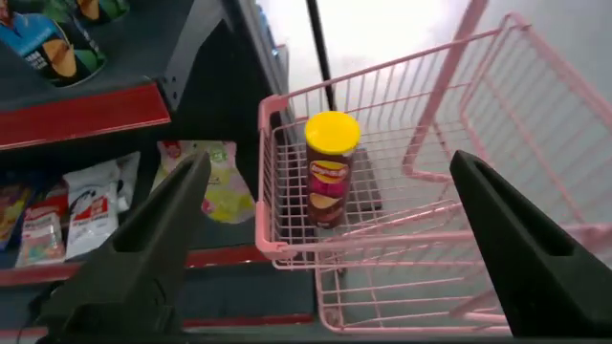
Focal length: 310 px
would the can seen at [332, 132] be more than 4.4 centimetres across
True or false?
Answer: True
